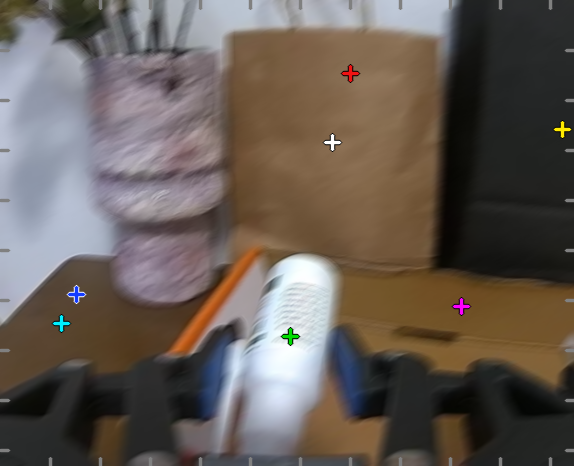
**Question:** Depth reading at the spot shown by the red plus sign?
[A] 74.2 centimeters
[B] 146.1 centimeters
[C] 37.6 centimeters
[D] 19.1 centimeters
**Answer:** [C]

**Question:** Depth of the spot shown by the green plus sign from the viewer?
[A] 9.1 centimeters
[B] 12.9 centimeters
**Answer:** [B]

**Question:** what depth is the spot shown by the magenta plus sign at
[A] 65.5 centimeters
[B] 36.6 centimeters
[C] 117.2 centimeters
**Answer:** [B]

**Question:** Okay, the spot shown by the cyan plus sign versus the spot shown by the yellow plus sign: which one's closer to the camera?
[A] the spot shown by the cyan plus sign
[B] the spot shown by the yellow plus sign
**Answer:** [B]

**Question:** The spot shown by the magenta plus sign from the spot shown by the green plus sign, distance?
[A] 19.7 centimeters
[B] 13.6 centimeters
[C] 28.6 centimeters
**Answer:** [C]

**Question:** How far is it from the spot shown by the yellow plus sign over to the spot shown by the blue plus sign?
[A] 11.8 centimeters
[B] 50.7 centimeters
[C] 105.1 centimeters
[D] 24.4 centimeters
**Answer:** [B]

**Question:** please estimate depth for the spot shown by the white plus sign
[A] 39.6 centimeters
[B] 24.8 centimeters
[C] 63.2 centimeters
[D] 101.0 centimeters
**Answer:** [A]

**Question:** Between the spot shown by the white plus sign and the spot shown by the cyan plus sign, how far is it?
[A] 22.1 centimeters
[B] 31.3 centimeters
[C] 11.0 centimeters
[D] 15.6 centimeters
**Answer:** [B]

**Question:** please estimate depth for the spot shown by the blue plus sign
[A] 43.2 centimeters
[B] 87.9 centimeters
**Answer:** [A]

